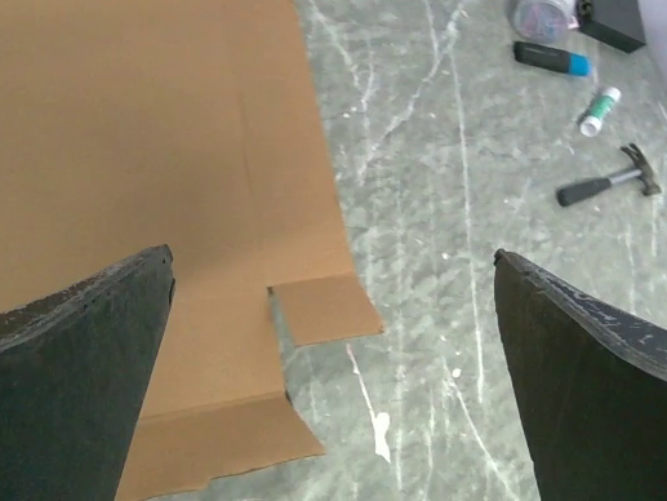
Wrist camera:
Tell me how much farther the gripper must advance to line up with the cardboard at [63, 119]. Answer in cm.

17.7 cm

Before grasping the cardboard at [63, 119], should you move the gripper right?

no

